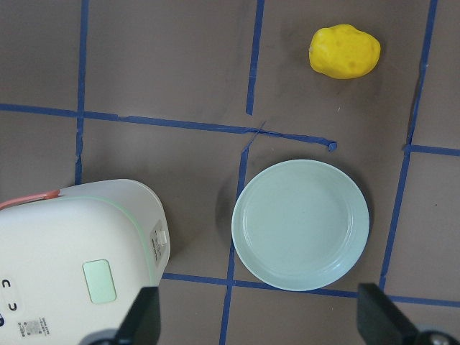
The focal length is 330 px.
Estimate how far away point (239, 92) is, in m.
0.477
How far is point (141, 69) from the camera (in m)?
0.474
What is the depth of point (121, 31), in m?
0.466
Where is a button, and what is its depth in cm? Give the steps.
Location: (98, 274)
Endpoints: (94, 261), (105, 303)
Span in pixels = sqrt((105 - 94)**2 + (303 - 261)**2) = 43 px
Actual span ~ 4.5 cm
Depth = focal length * actual span / span in pixels = 330 * 4.5 / 43 = 34.5 cm
